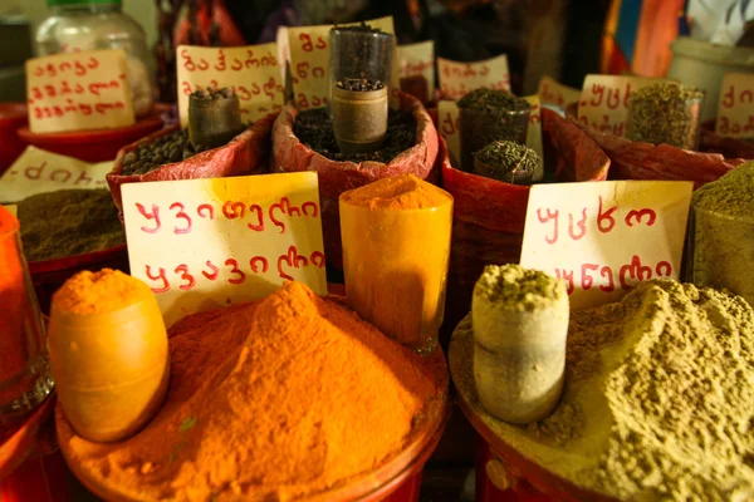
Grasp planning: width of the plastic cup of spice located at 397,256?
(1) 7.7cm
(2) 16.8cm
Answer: 1
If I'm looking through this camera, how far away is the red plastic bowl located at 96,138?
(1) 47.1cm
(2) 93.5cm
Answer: 2
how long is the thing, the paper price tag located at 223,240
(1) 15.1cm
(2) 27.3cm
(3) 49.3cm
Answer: 1
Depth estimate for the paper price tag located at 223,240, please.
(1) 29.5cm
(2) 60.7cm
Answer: 2
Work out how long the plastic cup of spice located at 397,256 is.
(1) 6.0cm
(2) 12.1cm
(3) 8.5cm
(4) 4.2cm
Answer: 2
